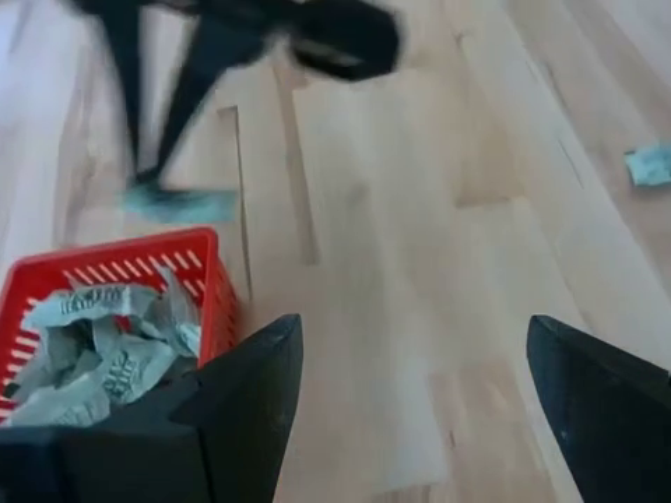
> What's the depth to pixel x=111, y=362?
Depth: 23 cm.
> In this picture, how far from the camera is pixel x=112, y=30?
Looks like 17 cm.
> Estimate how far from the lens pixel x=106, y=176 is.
Its depth is about 35 cm.
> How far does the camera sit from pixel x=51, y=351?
About 23 cm from the camera.
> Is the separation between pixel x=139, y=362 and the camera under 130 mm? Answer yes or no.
no
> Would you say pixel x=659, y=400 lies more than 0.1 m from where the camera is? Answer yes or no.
no
